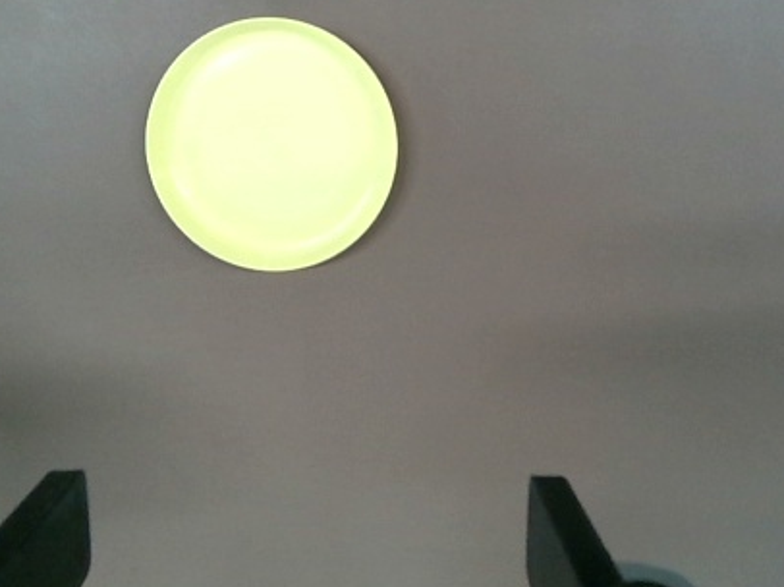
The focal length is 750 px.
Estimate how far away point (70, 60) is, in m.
0.563
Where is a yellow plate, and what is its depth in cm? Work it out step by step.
Position in the image: (273, 147)
Endpoints: (181, 54), (361, 234)
Apparent size = √((361 − 181)² + (234 − 54)²) = 255 px
Actual size ≈ 18.7 cm
Distance = focal length × actual size / apparent size = 750 × 18.7 / 255 = 55.0 cm
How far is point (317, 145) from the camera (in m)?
0.559
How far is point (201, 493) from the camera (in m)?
0.621
